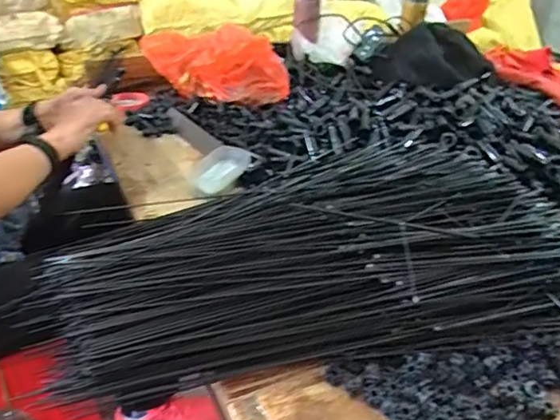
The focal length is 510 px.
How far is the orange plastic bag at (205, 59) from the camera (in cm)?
113.1
